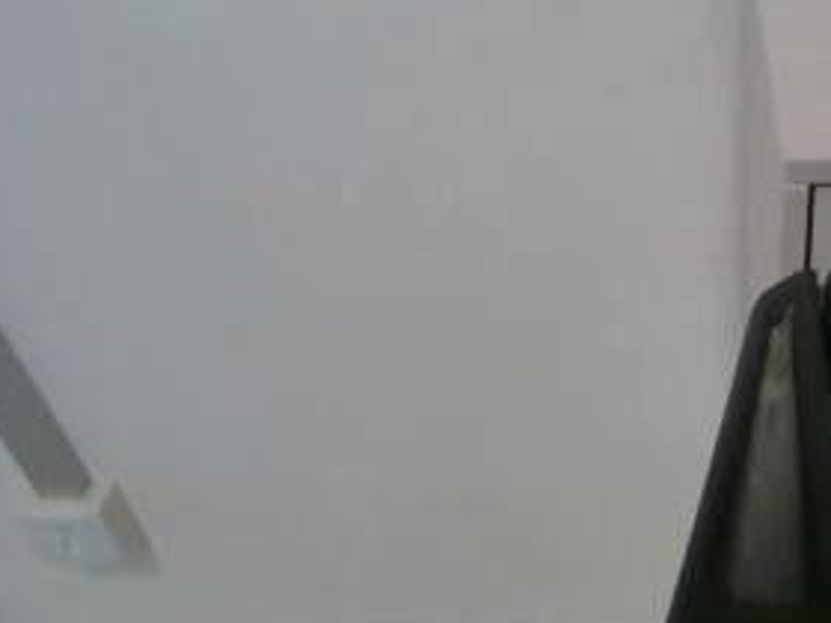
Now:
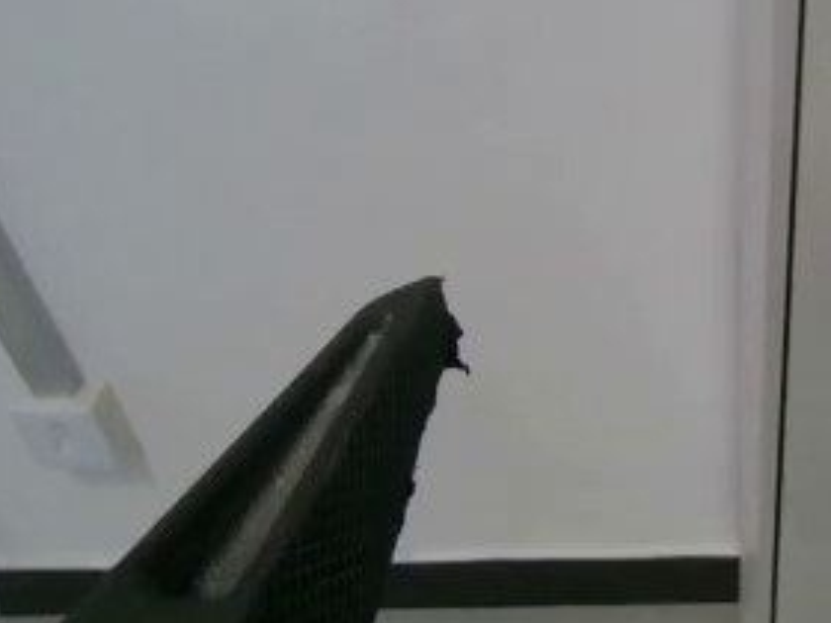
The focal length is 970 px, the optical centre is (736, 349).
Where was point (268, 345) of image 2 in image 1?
[274, 449]
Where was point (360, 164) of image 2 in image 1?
[366, 281]
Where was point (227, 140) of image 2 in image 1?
[233, 260]
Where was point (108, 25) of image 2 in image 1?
[115, 154]
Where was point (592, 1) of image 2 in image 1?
[597, 128]
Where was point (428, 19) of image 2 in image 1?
[434, 146]
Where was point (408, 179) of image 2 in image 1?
[414, 294]
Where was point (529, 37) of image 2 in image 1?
[535, 161]
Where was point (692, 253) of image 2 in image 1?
[698, 362]
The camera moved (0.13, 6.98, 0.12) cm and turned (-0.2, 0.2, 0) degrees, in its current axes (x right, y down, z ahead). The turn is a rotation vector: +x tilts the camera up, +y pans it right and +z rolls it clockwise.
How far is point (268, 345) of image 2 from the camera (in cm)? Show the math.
Same point in image 1: (274, 449)
Lens distortion: small
With the camera's turn undone = (274, 449) rotated by (0.2, -0.2, 0) degrees = (270, 446)
Parallax in y = 446 − 345 = 101 px
Pixels from centre = 446 − 349 = 97 px
Depth = (focal length × move down − pixels from centre × move ahead) / parallax = (970 × 6.98 − 97 × 0.12) / 101 = (6770.6 − 11.64) / 101 = 6758.96 / 101 = 66.9 cm
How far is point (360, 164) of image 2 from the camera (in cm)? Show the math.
Same point in image 1: (366, 281)
Lens distortion: small
With the camera's turn undone = (366, 281) rotated by (0.2, -0.2, 0) degrees = (362, 278)
Parallax in y = 278 − 164 = 114 px
Pixels from centre = 278 − 349 = -71 px
Depth = (focal length × move down − pixels from centre × move ahead) / parallax = (970 × 6.98 − (-71) × 0.12) / 114 = (6770.6 − (-8.52)) / 114 = 6779.12 / 114 = 59.5 cm
